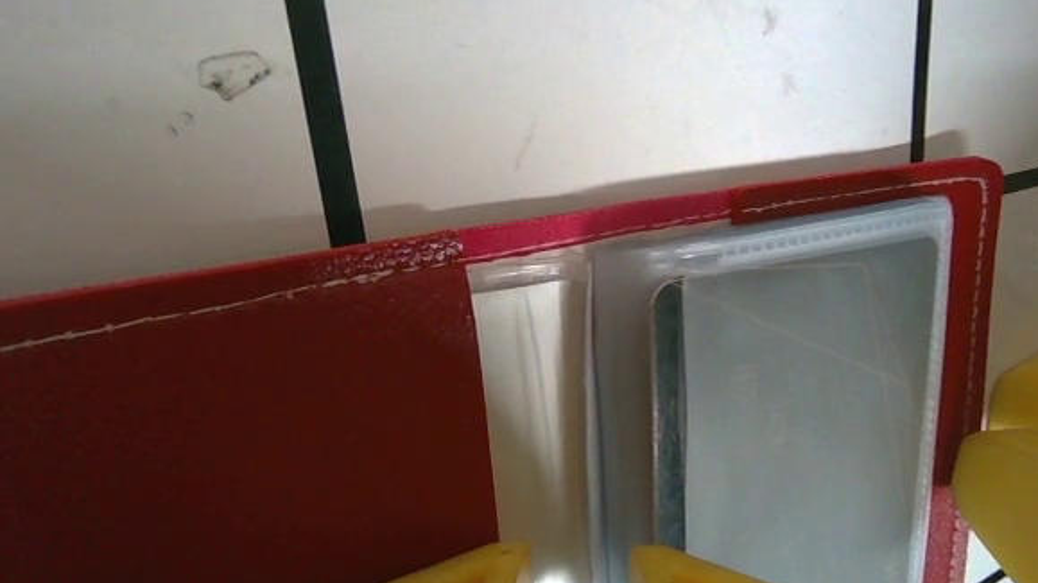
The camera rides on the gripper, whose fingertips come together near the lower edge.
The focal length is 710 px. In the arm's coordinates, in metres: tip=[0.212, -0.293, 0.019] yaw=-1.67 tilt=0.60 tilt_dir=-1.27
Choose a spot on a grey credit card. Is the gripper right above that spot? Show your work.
Grey credit card: pixel (667, 422)
Going straight down, the gripper lands at: (554, 553)
Error right in the picture ~ 0.016 m
Error up in the picture ~ 0.018 m
Picture right, in the arm's axes = (cos(yaw), sin(yaw)) = (cos(-1.67), sin(-1.67)) = (-0.099, -0.995)
Picture up, in the arm's axes = (-sin(yaw), cos(yaw)) = (0.995, -0.099)
Move = error right * picture right + error up * picture up = 0.016 * (-0.099, -0.995) + 0.018 * (0.995, -0.099) = (0.016, -0.018) m
Target = tip + move = (0.212, -0.293) + (0.016, -0.018) = (0.228, -0.311) m
Length of the move = sqrt(0.016**2 + (-0.018)**2) = 0.024 m
Lined up (within 0.02 m)? 0.024 >= 0.02, so no
